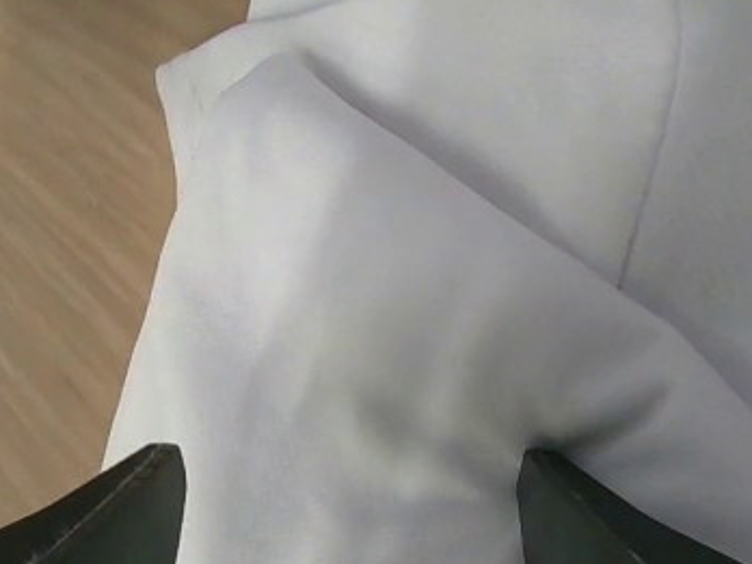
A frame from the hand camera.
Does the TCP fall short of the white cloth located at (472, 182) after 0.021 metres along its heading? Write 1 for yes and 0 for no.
1
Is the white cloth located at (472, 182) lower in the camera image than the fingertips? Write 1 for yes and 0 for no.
0.
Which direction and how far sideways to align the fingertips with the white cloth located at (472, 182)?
Right by 2.2 centimetres.
